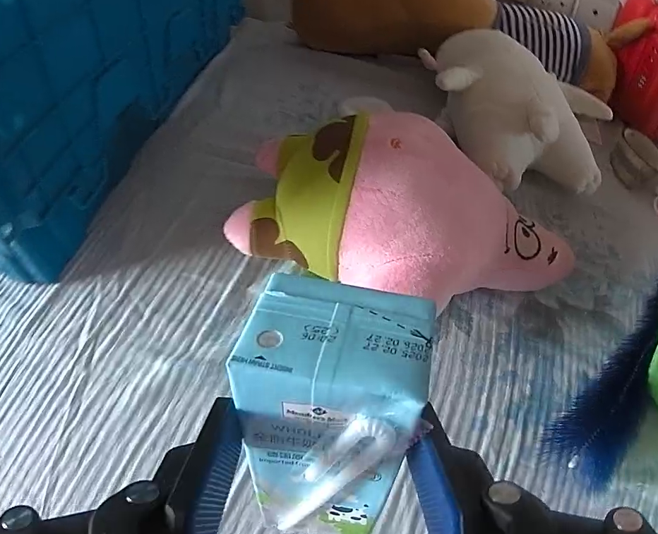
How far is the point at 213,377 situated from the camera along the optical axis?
301 millimetres

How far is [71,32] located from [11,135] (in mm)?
84

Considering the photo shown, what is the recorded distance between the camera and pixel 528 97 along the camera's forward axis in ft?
1.31

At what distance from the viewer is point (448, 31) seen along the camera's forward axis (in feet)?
1.65

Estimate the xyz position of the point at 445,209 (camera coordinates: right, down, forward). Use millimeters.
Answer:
(76, -38, 274)

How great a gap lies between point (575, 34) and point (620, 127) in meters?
0.17

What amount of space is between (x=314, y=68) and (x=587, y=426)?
1.803 feet

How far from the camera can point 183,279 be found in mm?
353

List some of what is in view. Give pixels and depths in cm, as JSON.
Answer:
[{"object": "pink star plush", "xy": [405, 210], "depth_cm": 26.8}, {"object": "brown striped bear", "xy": [433, 6], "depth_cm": 49.1}, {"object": "grey plush", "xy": [518, 111], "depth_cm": 39.7}, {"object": "light blue milk carton", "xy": [330, 386], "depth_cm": 9.6}, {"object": "blue plastic crate", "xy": [38, 104], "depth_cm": 21.9}]

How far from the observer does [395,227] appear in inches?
10.57

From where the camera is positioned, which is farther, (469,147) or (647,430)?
(469,147)

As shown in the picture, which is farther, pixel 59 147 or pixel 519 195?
pixel 519 195

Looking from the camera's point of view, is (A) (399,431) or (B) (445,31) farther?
(B) (445,31)

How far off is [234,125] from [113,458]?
38.2 centimetres

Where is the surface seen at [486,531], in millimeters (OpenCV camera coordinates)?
(31, 50, 68)

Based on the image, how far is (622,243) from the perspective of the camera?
0.41 meters

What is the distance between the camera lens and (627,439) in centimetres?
26.7

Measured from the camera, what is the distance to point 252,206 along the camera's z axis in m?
0.32
